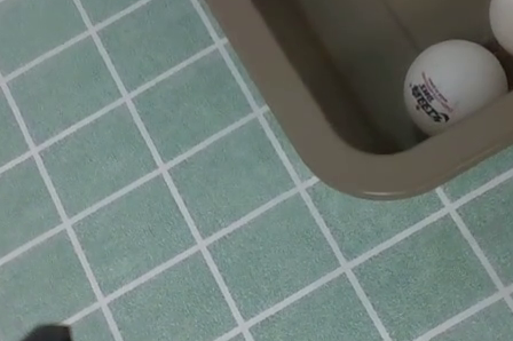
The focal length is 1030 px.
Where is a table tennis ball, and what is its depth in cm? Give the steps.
Pixel: (456, 79)
Edges: (407, 106), (493, 54)
Size in the image = √((493 − 407)² + (106 − 54)²) = 100 px
Physical size ≈ 4.0 cm
Depth = focal length × physical size / size in the image = 1030 × 4.0 / 100 = 41.2 cm
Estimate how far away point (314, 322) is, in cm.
40.8
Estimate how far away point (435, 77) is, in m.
0.41
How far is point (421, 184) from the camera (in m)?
0.33
